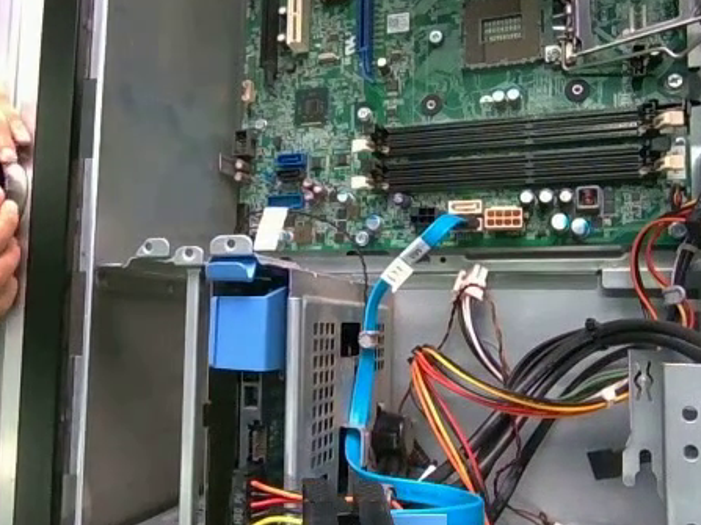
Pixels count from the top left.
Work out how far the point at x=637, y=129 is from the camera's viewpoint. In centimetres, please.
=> Around 30.9 centimetres.
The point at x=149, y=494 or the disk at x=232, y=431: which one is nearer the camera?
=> the disk at x=232, y=431
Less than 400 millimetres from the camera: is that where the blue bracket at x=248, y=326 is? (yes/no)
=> Yes
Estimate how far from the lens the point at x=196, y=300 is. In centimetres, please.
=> Around 22.8 centimetres.
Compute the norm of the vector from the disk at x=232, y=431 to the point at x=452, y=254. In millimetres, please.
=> Looks like 173 millimetres.
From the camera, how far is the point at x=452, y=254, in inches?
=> 13.7 inches or so.
